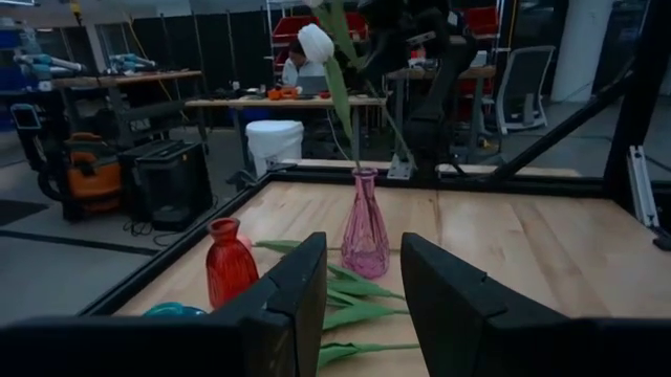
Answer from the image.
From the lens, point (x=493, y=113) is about 2.917 metres away.
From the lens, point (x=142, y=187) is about 2.320 metres away.
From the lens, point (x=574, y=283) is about 0.433 metres away.
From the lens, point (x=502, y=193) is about 0.708 metres away.
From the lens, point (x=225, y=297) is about 0.396 metres away.
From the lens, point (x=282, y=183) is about 0.815 metres away.
